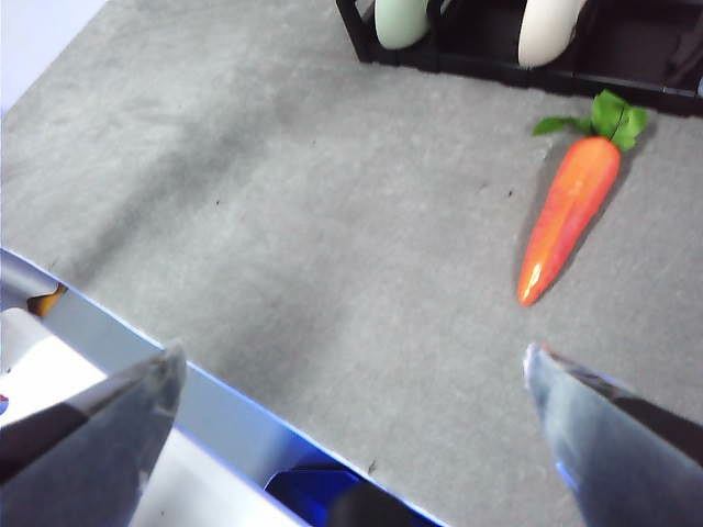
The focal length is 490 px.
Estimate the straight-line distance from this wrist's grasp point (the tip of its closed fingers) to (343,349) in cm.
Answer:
27.8

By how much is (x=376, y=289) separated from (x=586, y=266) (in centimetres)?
16.5

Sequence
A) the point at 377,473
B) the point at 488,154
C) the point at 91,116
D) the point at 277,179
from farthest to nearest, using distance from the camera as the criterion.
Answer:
the point at 91,116, the point at 277,179, the point at 488,154, the point at 377,473

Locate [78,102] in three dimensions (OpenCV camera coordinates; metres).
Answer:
(-0.399, -0.226, 0.705)

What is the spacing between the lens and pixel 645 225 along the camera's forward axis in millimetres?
375

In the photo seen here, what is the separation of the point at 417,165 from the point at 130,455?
1.308 feet

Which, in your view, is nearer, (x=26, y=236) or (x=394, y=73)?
(x=394, y=73)

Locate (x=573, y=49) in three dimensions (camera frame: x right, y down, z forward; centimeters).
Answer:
(18.4, -18.3, 42.9)

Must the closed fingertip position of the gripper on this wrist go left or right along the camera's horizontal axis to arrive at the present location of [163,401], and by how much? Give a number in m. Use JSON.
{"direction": "left", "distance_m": 0.045}

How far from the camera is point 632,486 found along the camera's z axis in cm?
9.3

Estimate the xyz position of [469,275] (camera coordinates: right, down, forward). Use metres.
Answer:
(0.089, 0.011, 0.401)

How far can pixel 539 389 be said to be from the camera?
12.6cm

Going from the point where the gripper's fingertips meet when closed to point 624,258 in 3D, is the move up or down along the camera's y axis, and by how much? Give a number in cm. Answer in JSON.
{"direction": "up", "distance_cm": 2.8}

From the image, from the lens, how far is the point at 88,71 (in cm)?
73.6

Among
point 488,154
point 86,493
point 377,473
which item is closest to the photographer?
point 86,493

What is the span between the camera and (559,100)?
0.45 meters

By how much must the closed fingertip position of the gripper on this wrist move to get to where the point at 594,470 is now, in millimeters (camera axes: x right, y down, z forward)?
(49, 18, -30)

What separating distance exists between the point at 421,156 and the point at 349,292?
14.9 cm

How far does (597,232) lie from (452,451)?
0.20 meters

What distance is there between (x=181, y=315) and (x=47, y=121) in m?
0.44

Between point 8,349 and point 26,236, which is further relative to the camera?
point 26,236

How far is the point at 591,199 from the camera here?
14.49 inches

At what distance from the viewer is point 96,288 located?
0.53 meters

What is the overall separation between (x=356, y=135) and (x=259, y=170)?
11.1 cm

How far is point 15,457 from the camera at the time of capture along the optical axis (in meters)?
0.07

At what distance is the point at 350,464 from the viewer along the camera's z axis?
0.36m
